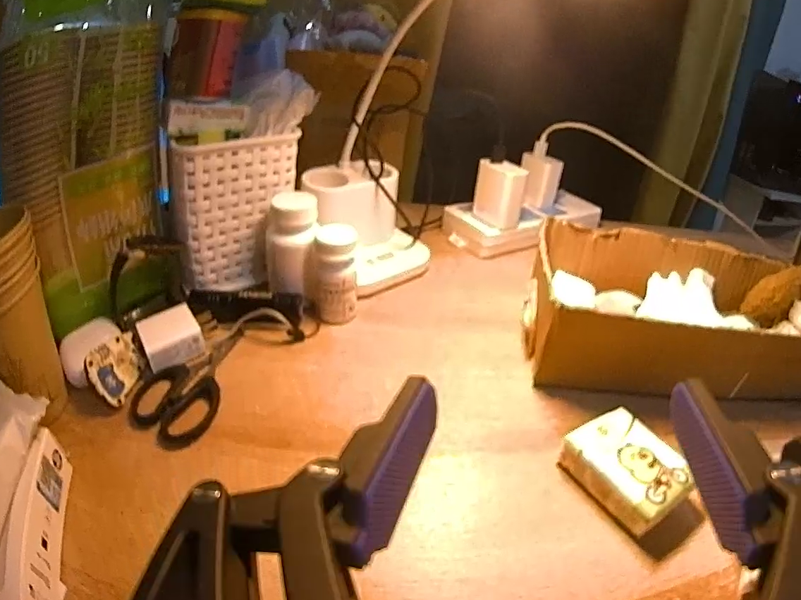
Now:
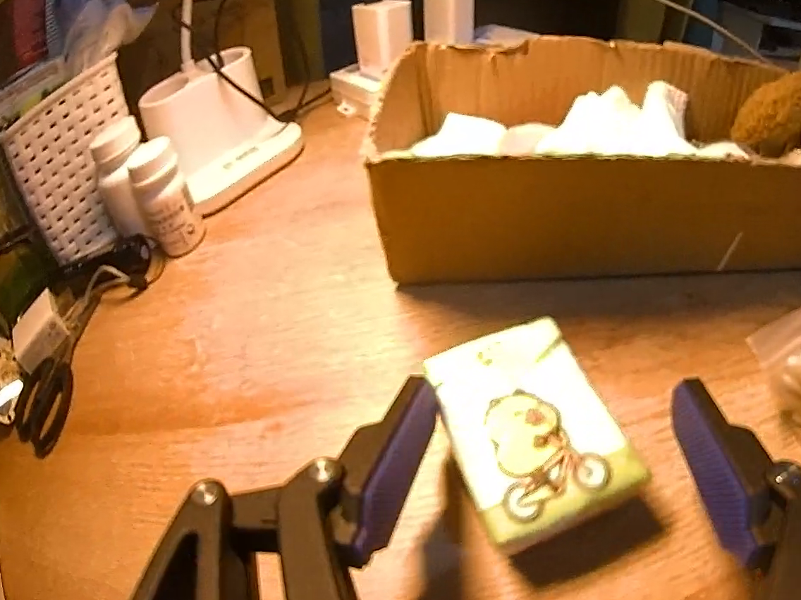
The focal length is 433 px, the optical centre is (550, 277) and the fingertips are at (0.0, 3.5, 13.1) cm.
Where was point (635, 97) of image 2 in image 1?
[683, 278]
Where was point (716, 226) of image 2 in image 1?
[732, 369]
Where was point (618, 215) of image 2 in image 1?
[681, 358]
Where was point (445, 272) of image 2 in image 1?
[568, 381]
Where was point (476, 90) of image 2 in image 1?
[579, 257]
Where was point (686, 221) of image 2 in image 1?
[717, 364]
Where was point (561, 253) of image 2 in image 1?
[642, 378]
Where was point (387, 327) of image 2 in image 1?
[531, 409]
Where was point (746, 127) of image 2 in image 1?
[752, 304]
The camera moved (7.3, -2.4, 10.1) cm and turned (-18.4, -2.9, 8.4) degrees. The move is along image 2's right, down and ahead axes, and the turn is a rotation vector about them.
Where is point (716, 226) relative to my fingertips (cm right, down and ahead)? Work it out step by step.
Same point in image 1: (732, 369)
Lens distortion: too large to triangulate
Depth by eye: about 16.4 cm
Right of the camera: about 6.6 cm
Down from the camera: about -2.1 cm
From the fingertips = (right, down, depth) - fingertips = (6.6, -2.1, 16.4) - (0.0, 3.5, 13.1) = (6.6, -5.6, 3.3) cm
Between the fingers? no
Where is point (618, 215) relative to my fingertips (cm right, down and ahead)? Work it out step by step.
Same point in image 1: (681, 358)
Lens distortion: too large to triangulate
Depth by eye: about 15.5 cm
Right of the camera = (x - centre x) * depth / focal length = (618 - 550) * 15.5 / 433 = 2.4 cm
Down from the camera = (y - centre y) * depth / focal length = (215 - 277) * 15.5 / 433 = -2.2 cm
From the fingertips = (right, down, depth) - fingertips = (2.4, -2.2, 15.5) - (0.0, 3.5, 13.1) = (2.4, -5.7, 2.4) cm
Between the fingers? no
